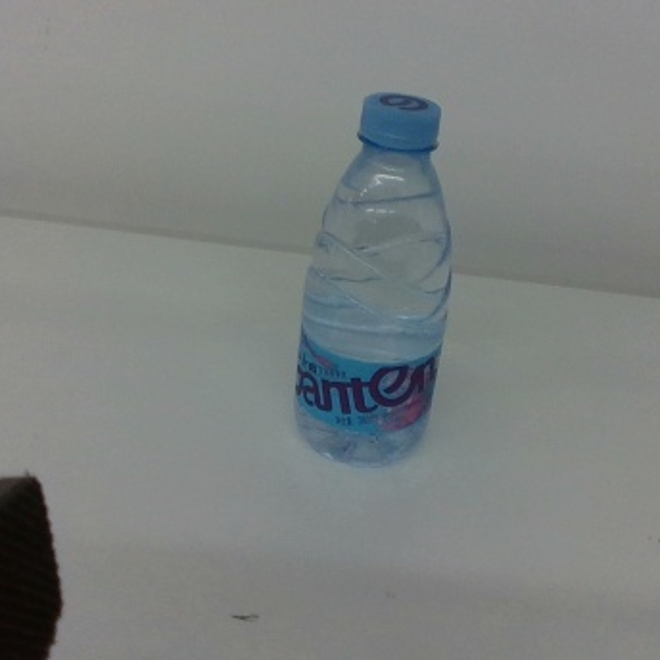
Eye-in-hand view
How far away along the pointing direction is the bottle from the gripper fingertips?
About 22.8 centimetres.
